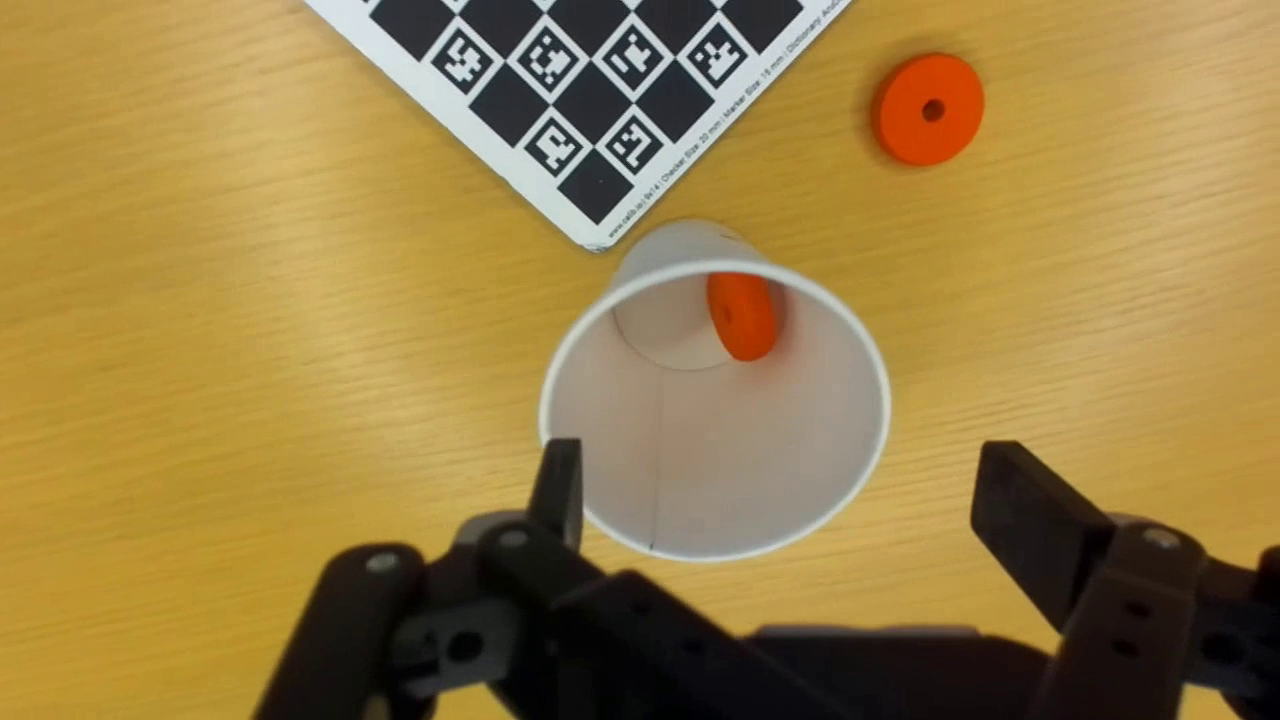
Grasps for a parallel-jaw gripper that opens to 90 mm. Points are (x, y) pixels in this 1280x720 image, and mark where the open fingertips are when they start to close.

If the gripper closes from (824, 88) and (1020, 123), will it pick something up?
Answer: Yes

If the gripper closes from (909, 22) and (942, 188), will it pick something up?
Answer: Yes

